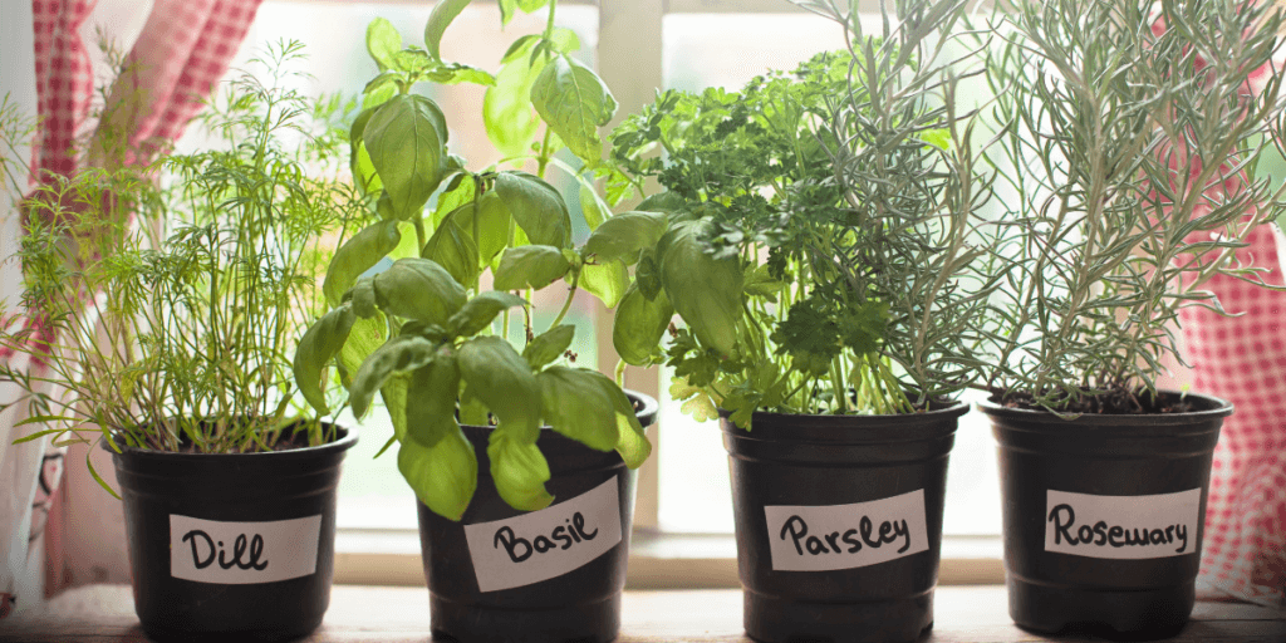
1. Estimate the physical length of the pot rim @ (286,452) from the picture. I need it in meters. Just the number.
0.131
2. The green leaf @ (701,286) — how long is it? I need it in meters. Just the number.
0.059
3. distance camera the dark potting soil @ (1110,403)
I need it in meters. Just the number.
0.610
